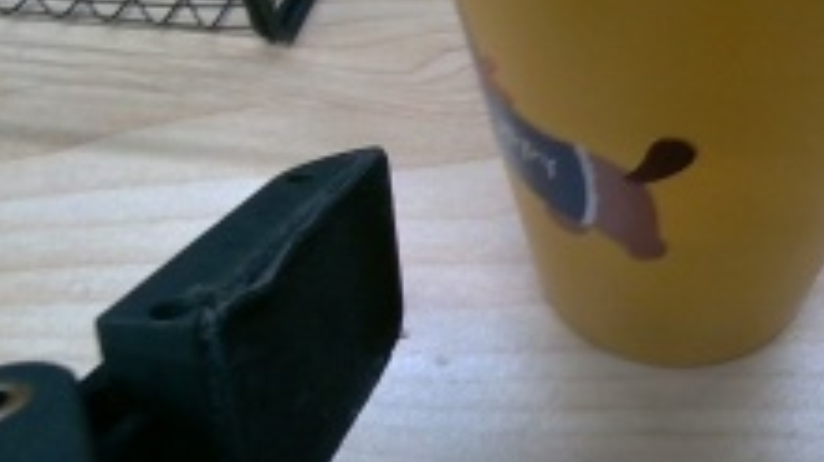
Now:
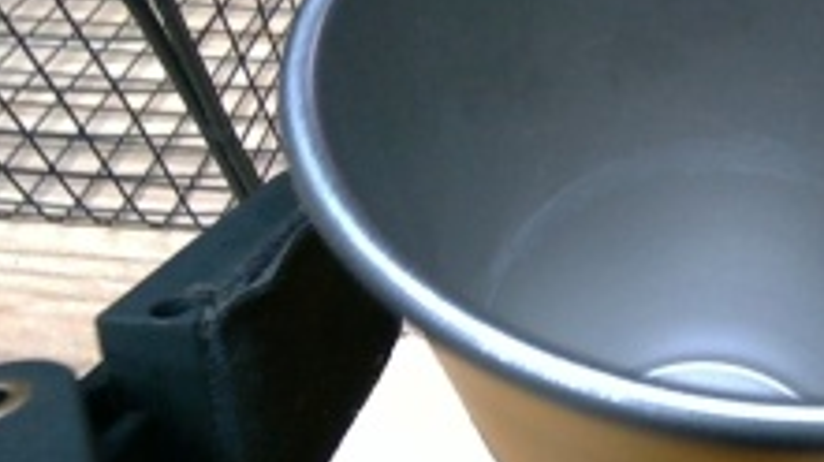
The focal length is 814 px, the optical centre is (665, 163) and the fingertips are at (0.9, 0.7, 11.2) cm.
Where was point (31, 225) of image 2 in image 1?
[34, 22]
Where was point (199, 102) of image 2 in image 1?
out of view
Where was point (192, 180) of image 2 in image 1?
out of view
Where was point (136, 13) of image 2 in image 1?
out of view
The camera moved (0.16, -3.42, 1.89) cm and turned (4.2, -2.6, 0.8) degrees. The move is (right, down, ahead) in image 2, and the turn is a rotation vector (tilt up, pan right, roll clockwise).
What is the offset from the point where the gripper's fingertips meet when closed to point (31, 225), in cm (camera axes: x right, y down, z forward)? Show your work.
In image 1: (34, 22)
Lens distortion: small
Corrected for the turn = (34, 22) rotated by (-4.2, 2.6, -0.8) degrees = (95, 95)
Shift in y = 95 - 225 = -130 px
Pixels from centre = 95 - 163 = -68 px
Depth = (focal length * move down - pixels from centre * move ahead) / shift = (814 * (-3.42) - (-68) * 1.89) / (-130) = (-2783.88 - (-128.52)) / (-130) = -2655.36 / (-130) = 20.4 cm
Right of the camera ≈ -16.1 cm
Down from the camera ≈ 1.6 cm
From the fingertips = (right, down, depth) - fingertips = (-16.1, 1.6, 20.4) - (0.9, 0.7, 11.2) = (-17.0, 0.9, 9.2) cm
Between the fingers? no
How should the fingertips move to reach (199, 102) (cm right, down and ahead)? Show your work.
In image 1: out of view, so can't triangulate
Estimated depth ≈ 15.8 cm
Right of the camera = (x - centre x) * depth / focal length = (199 - 665) * 15.8 / 814 = -9.0 cm
Down from the camera = (y - centre y) * depth / focal length = (102 - 163) * 15.8 / 814 = -1.2 cm
From the fingertips = (right, down, depth) - fingertips = (-9.0, -1.2, 15.8) - (0.9, 0.7, 11.2) = (-9.9, -1.9, 4.6) cm
Between the fingers? no
